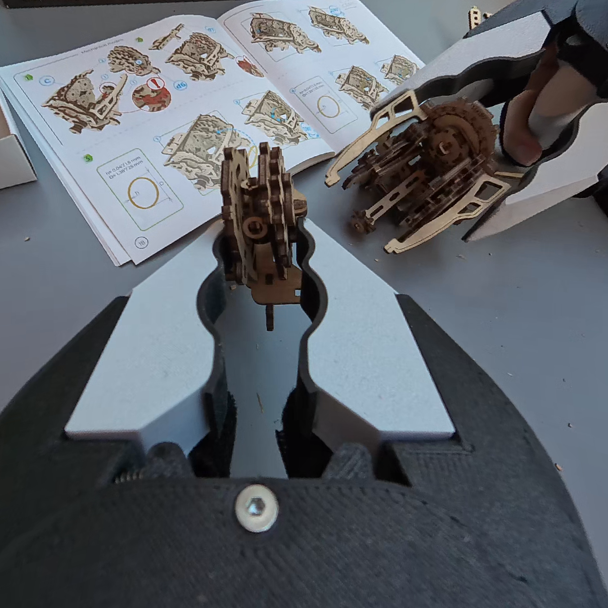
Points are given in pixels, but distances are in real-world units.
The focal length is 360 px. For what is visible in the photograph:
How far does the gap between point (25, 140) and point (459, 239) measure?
26.5 cm

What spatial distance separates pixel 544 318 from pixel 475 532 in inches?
9.25

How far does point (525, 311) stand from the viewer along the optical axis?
9.73 inches

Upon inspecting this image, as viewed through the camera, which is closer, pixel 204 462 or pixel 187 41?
pixel 204 462

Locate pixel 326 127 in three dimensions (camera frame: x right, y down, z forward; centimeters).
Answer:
(1.4, -12.2, 23.5)

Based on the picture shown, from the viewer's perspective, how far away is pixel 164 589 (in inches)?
1.84

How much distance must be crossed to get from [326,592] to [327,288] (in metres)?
0.062

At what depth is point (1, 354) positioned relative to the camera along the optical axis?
0.140 m

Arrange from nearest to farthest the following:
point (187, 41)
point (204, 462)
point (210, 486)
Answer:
1. point (210, 486)
2. point (204, 462)
3. point (187, 41)

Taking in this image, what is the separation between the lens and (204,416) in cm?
7.4

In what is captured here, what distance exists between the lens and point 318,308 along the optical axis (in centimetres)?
10.0

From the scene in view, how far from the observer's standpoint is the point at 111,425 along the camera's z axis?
0.065m

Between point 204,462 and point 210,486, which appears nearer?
point 210,486

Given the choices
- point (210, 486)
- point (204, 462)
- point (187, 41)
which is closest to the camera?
point (210, 486)

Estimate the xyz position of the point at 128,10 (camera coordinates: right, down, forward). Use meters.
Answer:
(-0.123, -0.206, 0.216)

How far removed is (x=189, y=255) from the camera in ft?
0.348

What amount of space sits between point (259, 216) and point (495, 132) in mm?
142

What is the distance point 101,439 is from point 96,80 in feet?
0.701

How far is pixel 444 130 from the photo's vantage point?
7.52 inches

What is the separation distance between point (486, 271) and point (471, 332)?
4.8 cm

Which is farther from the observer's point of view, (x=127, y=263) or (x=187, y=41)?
(x=187, y=41)

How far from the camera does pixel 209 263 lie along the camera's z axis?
4.09 inches

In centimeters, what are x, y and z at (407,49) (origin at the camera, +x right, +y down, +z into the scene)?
(8.9, -22.7, 30.2)
